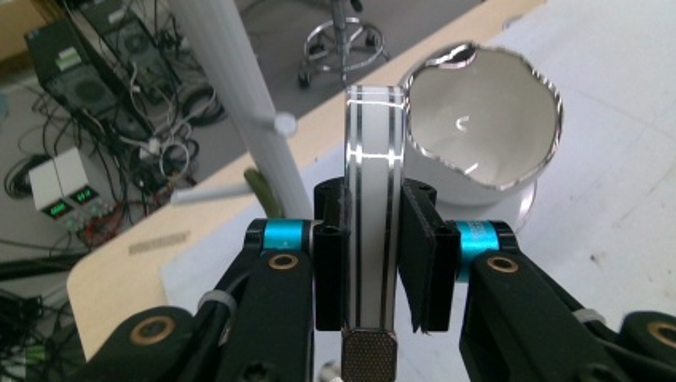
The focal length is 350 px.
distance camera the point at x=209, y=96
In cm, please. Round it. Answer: Roughly 144 centimetres from the viewpoint.
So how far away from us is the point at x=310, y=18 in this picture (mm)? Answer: Close to 1678 millimetres.
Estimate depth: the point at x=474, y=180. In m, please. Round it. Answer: Roughly 0.25 metres.
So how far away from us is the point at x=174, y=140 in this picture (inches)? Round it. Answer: Somewhere near 51 inches.
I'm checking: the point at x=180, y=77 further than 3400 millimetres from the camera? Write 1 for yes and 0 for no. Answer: 0
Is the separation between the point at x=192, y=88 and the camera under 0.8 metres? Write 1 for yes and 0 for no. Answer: 0
